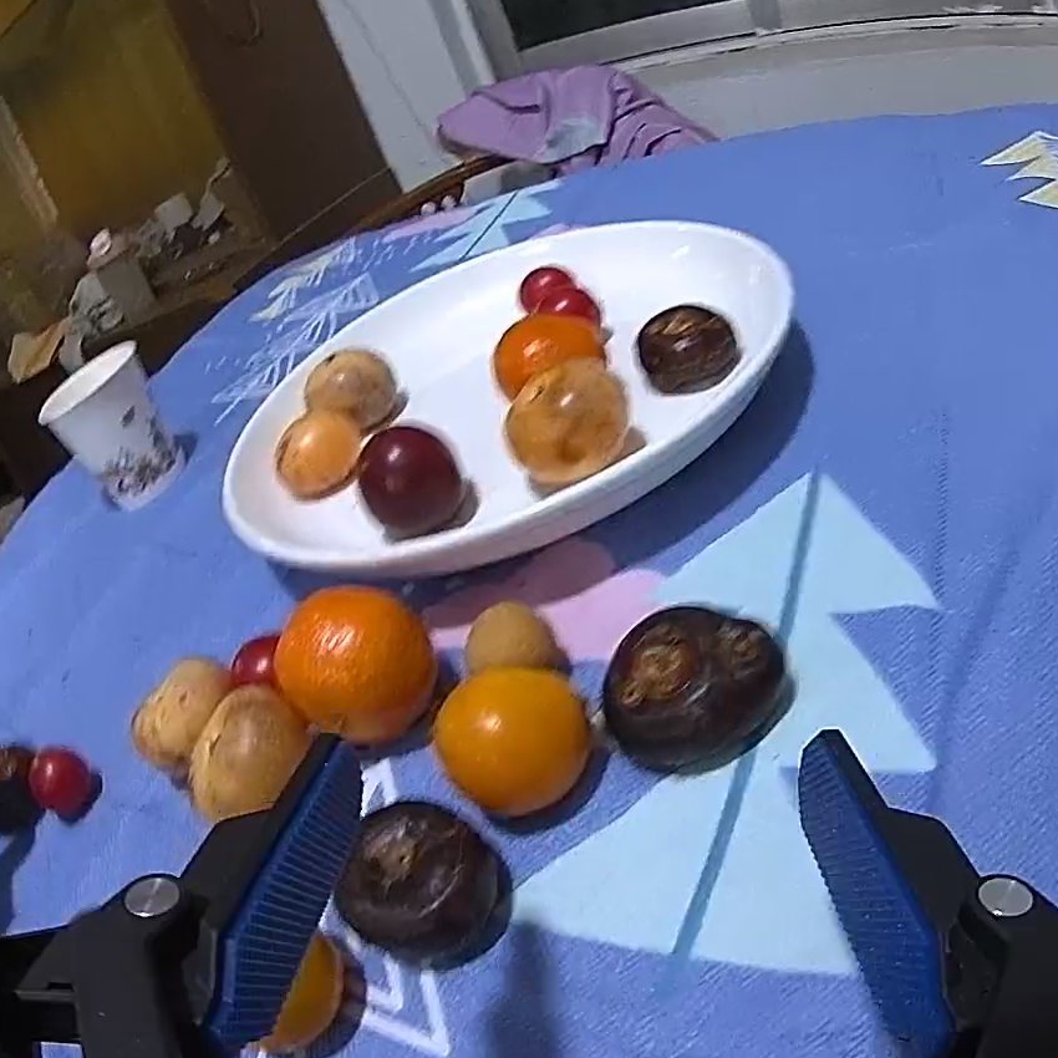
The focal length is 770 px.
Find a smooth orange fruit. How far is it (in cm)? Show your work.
Pixel: (513, 739)
Opposite edges: (433, 741), (590, 741)
Span in pixels = 590 − 433 = 157 px
Actual span ≈ 3.8 cm
Distance = focal length × actual span ÷ span in pixels = 770 × 3.8 ÷ 157 = 18.6 cm
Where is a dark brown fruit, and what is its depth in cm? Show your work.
Pixel: (700, 677)
Opposite edges: (604, 688), (782, 688)
Span in pixels = 782 − 604 = 178 px
Actual span ≈ 4.4 cm
Distance = focal length × actual span ÷ span in pixels = 770 × 4.4 ÷ 178 = 19.0 cm
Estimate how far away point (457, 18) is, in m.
1.240
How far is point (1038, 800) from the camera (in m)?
0.144
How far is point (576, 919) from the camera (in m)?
0.165
